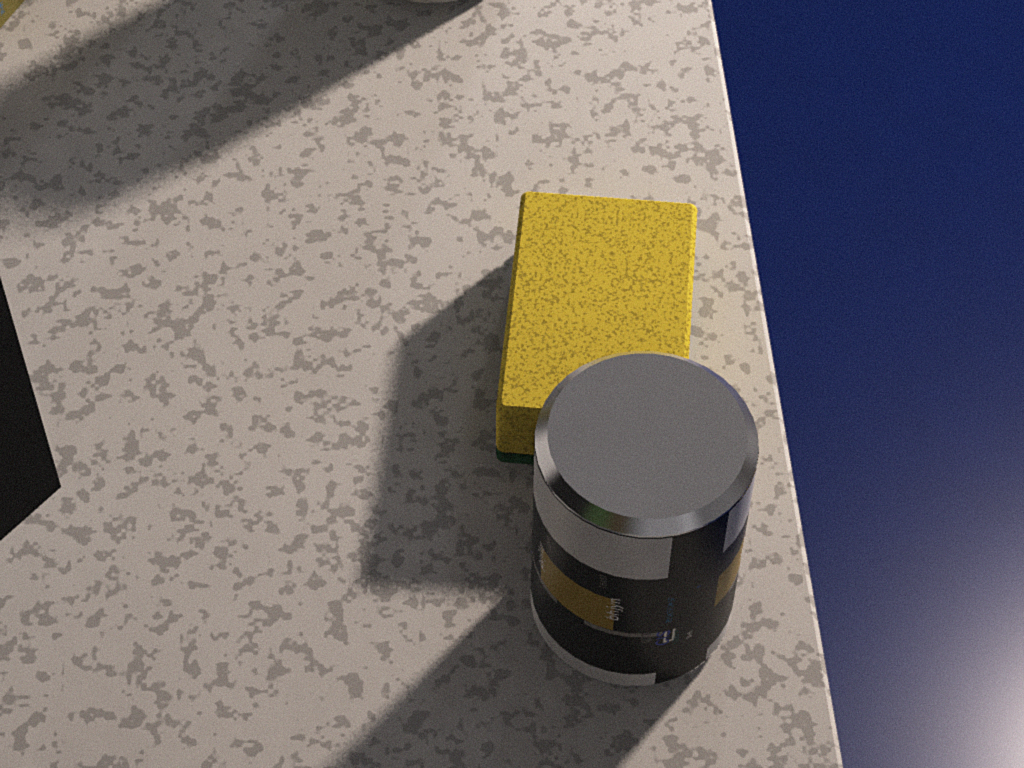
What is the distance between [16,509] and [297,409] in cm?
16.4

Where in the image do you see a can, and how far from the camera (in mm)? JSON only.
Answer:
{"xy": [639, 515], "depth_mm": 710}

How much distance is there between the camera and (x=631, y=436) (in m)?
0.728

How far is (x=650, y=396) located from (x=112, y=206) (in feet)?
0.972

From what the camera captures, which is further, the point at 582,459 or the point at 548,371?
the point at 548,371

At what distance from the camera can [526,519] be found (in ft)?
2.753

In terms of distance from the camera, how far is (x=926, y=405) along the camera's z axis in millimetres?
1974

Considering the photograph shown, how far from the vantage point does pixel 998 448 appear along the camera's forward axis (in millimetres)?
1947

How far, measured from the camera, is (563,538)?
2.409 feet

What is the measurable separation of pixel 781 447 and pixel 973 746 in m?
0.993

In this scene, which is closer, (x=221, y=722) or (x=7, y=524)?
(x=7, y=524)

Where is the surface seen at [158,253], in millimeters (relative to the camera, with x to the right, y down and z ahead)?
(-145, -54, 913)

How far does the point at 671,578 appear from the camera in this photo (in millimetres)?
734

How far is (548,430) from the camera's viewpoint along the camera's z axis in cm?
72.9

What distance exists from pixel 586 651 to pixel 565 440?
94mm

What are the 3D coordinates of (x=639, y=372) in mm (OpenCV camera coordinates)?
(43, -4, 743)

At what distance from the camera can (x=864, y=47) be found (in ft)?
7.319
